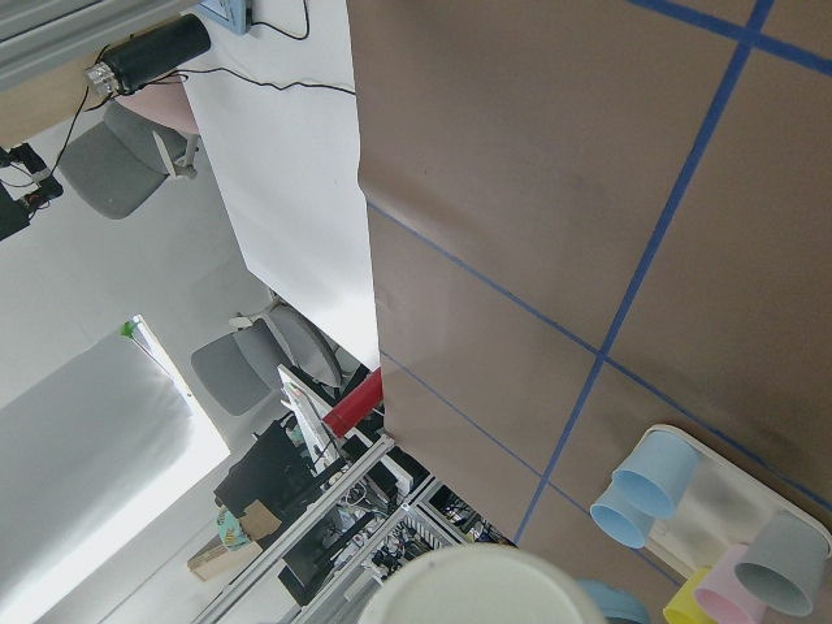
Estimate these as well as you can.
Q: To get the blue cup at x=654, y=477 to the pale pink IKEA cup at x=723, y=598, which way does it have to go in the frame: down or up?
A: down
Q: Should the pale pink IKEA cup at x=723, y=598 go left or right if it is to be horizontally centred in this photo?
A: left
